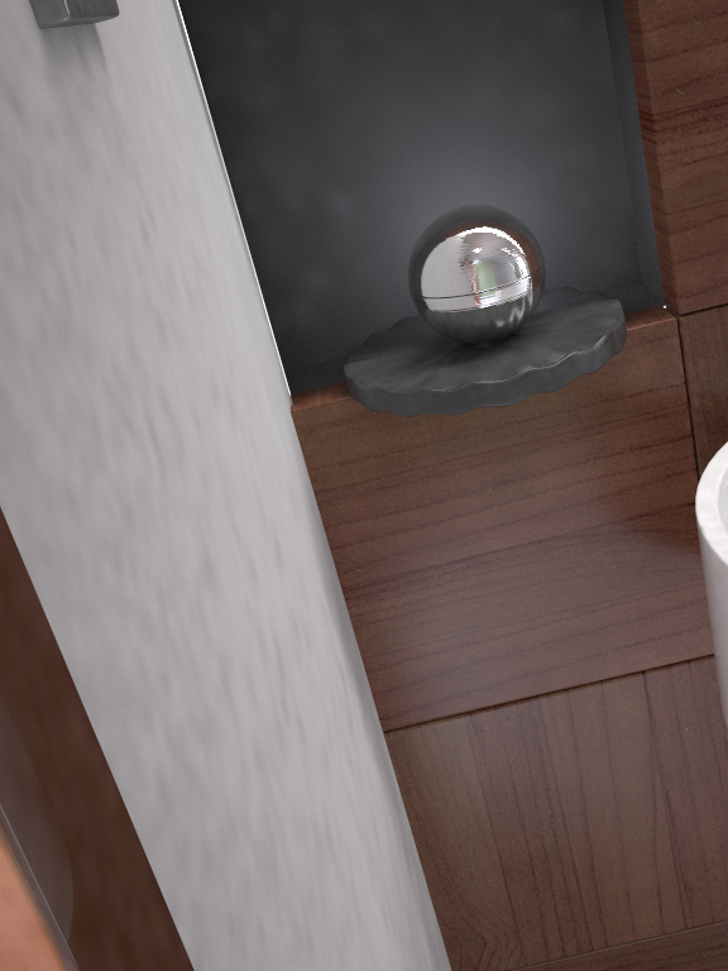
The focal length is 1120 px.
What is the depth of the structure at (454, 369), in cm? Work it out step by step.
Endpoints: (345, 381), (626, 329)
Real span ≈ 22.3 cm
Span in the image = sqrt((626 - 345)^2 + (381 - 329)^2) = 286 px
Depth = focal length * real span / span in the image = 1120 * 22.3 / 286 = 87.3 cm
